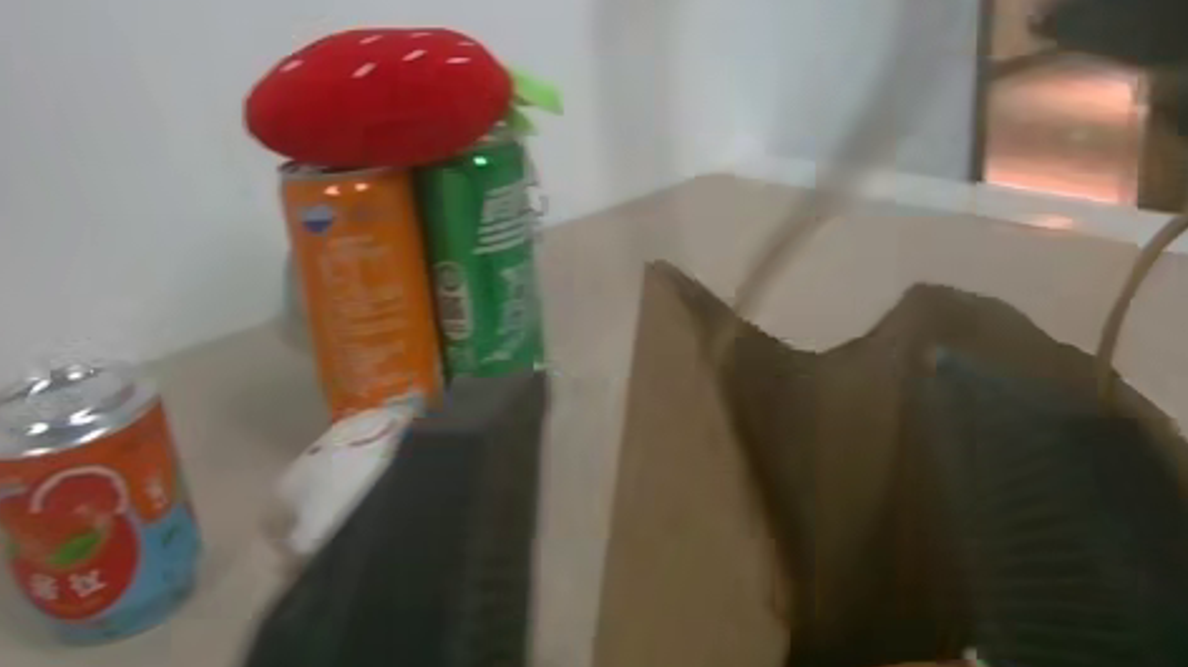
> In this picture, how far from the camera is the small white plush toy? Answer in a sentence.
The range from the camera to the small white plush toy is 15.6 inches.
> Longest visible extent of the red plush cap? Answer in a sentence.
The overall length of the red plush cap works out to 4.3 inches.
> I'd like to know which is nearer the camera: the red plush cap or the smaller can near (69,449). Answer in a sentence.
Between the red plush cap and the smaller can near (69,449), the one closer to the camera is the smaller can.
